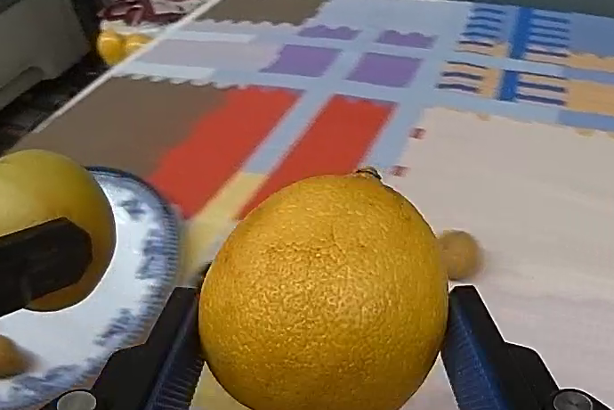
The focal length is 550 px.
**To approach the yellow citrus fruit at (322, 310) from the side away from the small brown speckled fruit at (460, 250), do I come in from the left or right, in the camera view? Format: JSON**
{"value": "left"}

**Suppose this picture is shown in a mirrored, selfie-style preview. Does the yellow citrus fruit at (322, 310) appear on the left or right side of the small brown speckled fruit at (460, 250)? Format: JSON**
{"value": "right"}

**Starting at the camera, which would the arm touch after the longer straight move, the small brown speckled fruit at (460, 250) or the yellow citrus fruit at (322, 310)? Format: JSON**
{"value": "the small brown speckled fruit"}

